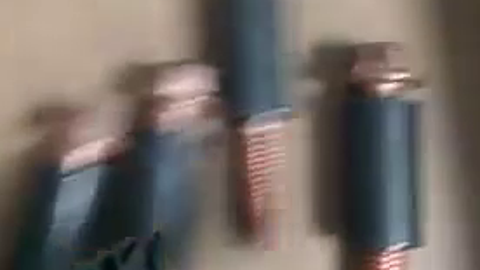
- To centre the dark metal sleeve at pixel (380, 168) in the photo, should the camera be panned left or right?
- right
- If only the left half of the picture were kept, would the dark metal sleeve at pixel (380, 168) be cropped out?
- yes
